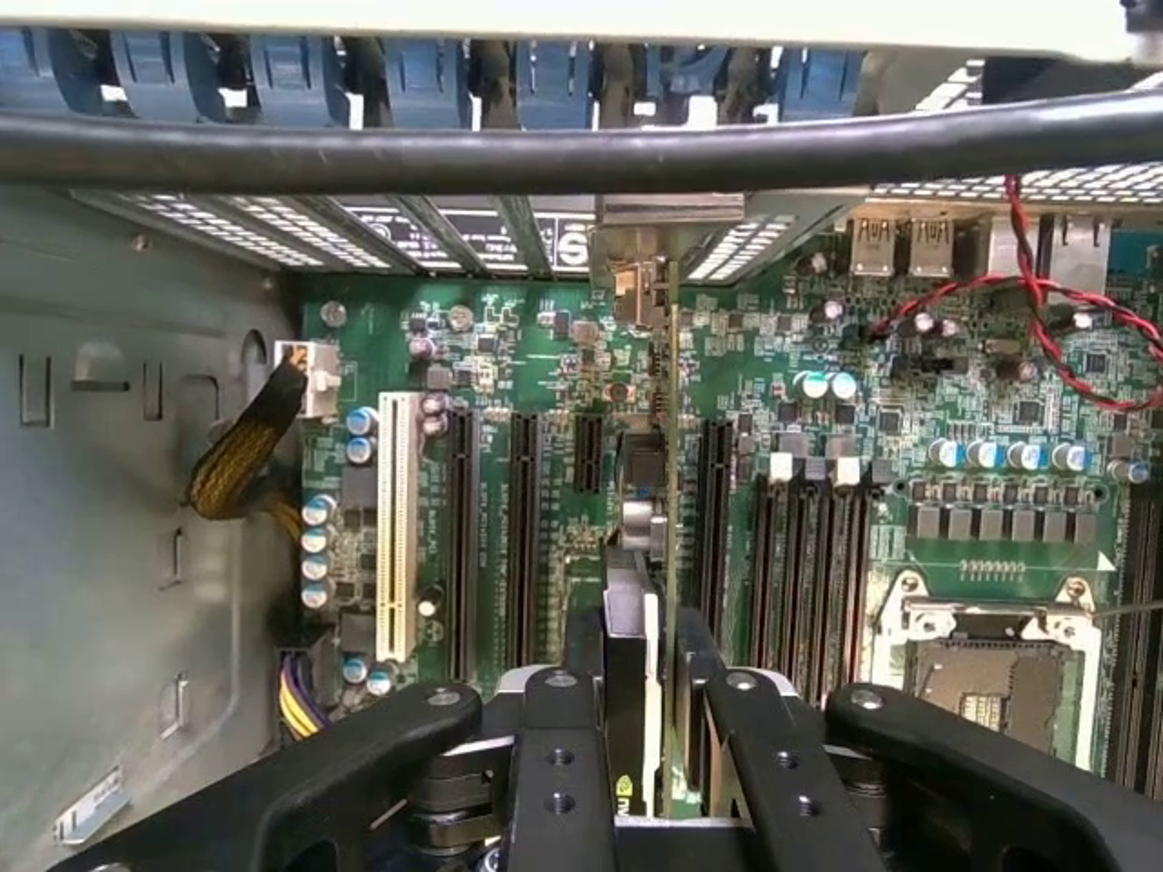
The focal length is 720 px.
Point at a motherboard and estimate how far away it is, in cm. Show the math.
Pixel: (902, 504)
Edge pixels: (303, 465), (1130, 527)
Apparent span = √((1130 - 303)² + (527 - 465)²) = 829 px
Physical span ≈ 27.5 cm
Depth = focal length · physical span / apparent span = 720 · 27.5 / 829 = 23.9 cm
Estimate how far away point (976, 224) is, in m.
0.21
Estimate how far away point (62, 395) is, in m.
0.14
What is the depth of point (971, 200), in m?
0.19
